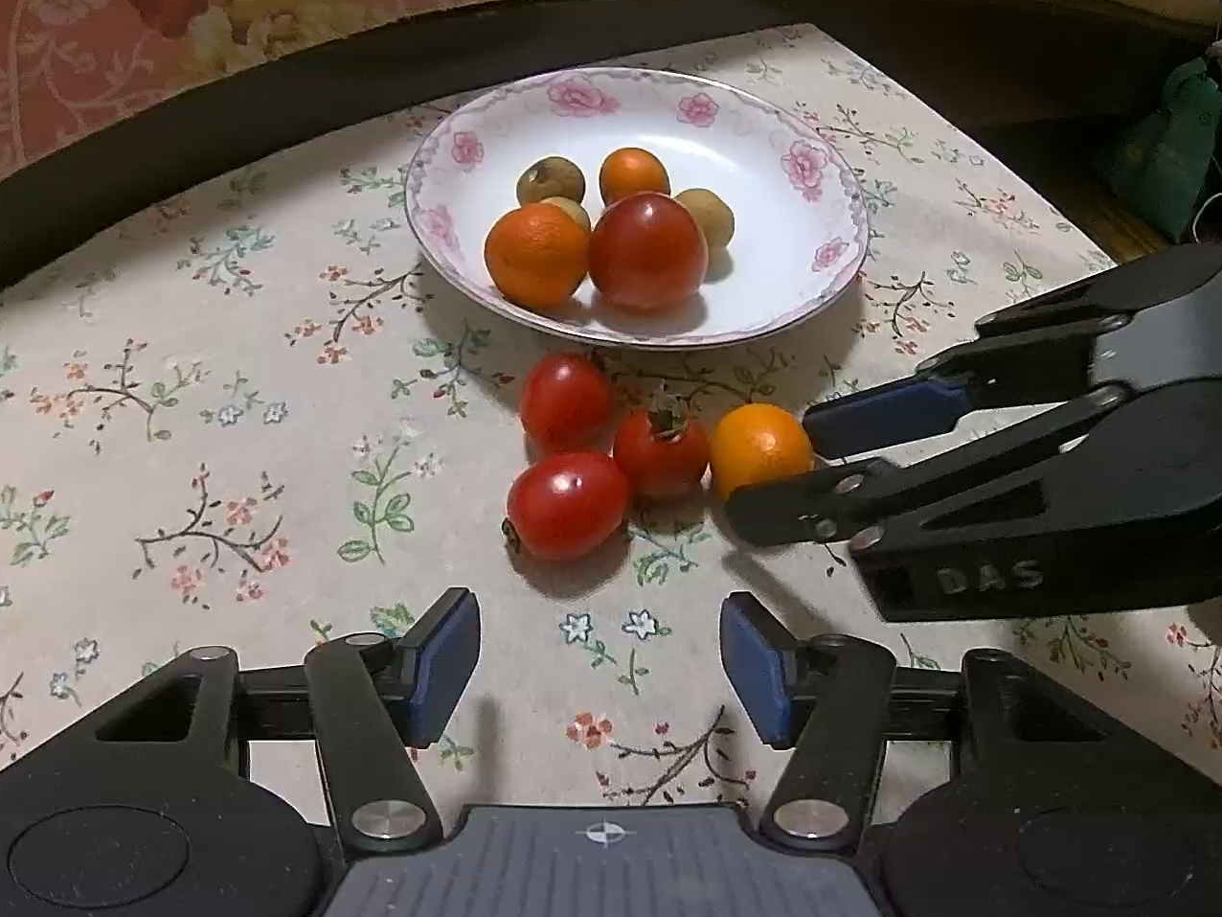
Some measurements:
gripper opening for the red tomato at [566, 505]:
3.4cm
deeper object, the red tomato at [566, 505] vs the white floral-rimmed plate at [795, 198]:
The white floral-rimmed plate
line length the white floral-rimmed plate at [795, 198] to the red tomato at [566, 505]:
17.7cm
